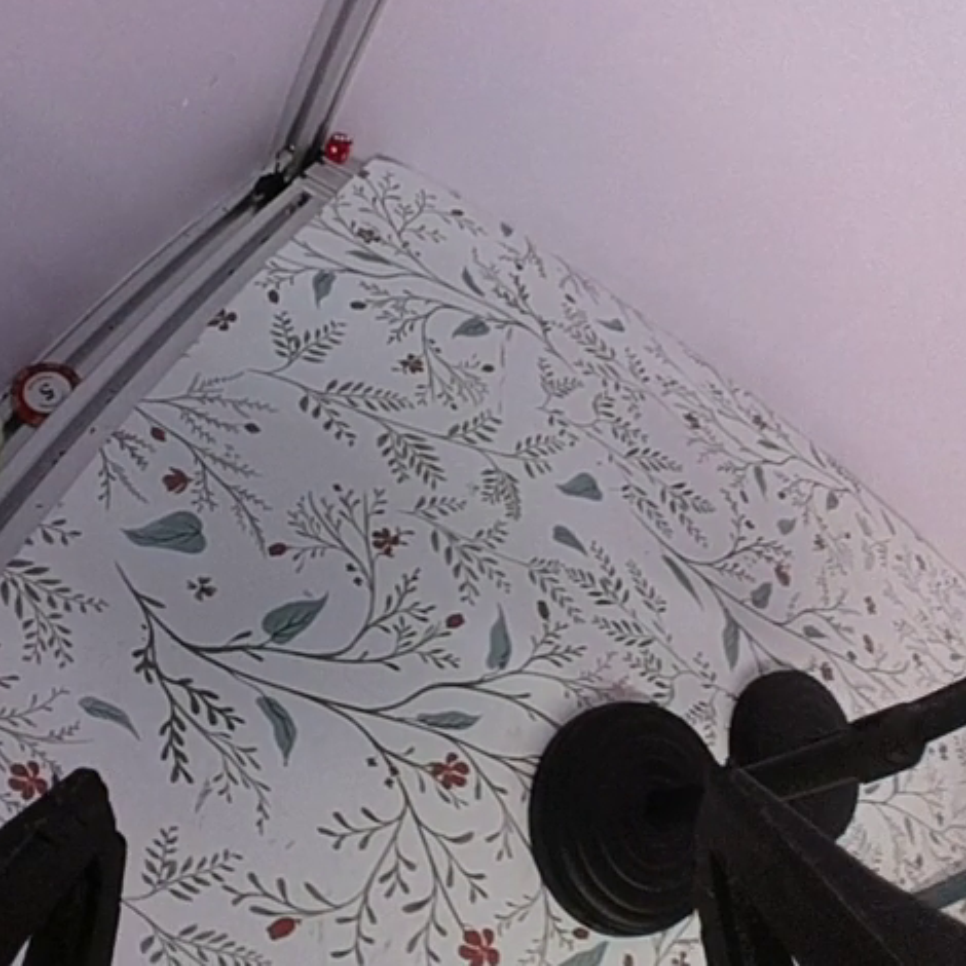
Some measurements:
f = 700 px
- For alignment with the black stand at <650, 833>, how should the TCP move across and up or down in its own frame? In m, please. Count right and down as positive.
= [0.11, 0.17]
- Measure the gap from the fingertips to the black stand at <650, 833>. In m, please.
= 0.23
